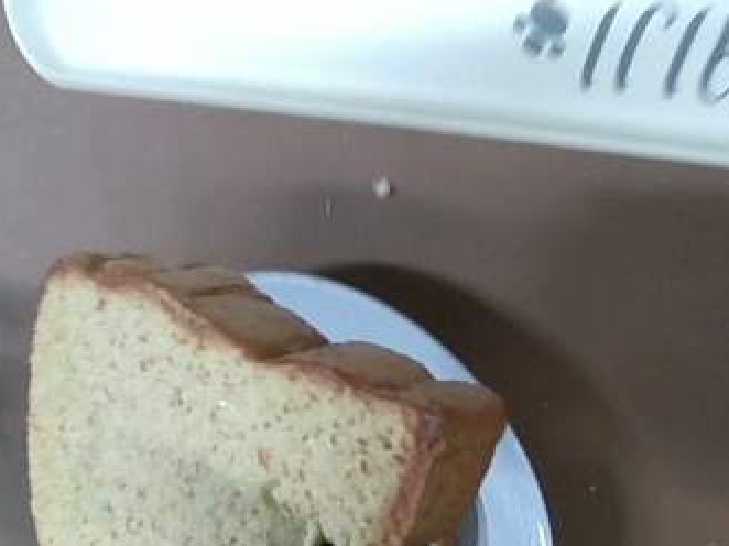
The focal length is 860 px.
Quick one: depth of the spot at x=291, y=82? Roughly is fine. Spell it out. Three hundred fifty-eight millimetres
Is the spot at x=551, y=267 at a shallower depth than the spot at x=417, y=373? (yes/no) No
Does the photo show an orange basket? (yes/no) No
